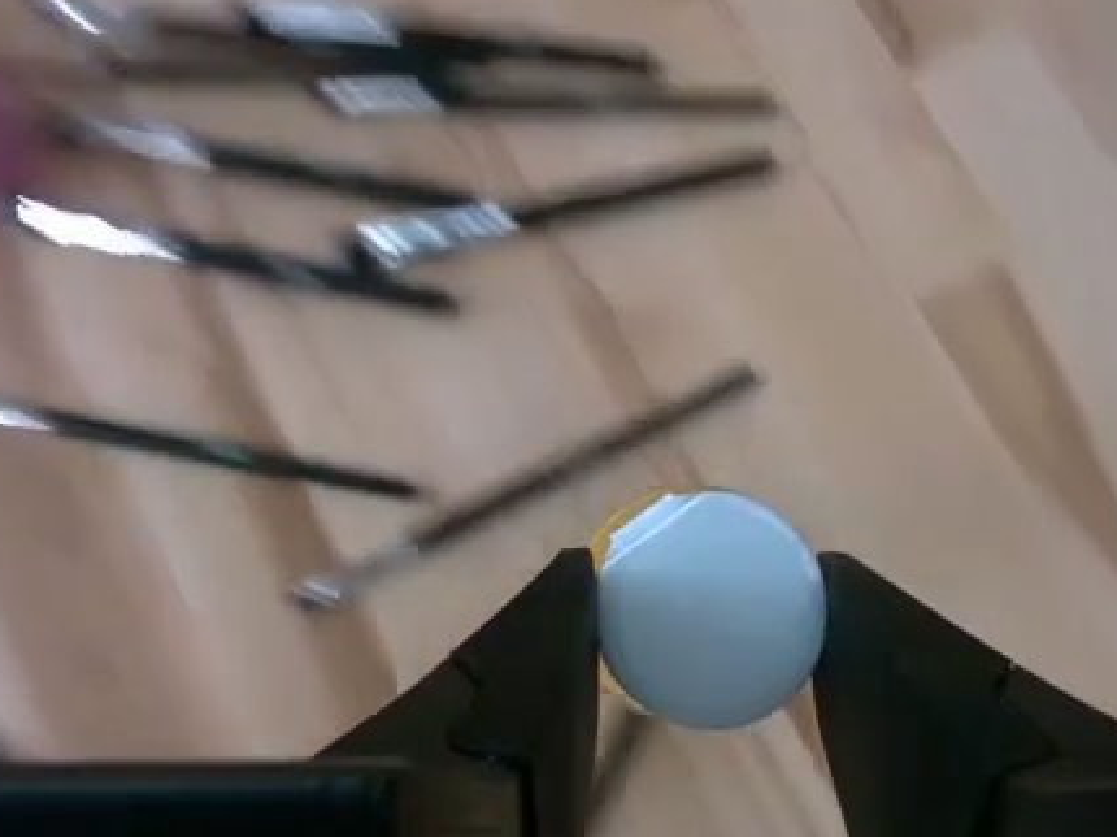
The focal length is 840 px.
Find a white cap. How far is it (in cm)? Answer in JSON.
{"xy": [715, 599], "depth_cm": 9.5}
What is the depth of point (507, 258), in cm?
24.9
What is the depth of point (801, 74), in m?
0.27
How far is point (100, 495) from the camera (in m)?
0.23
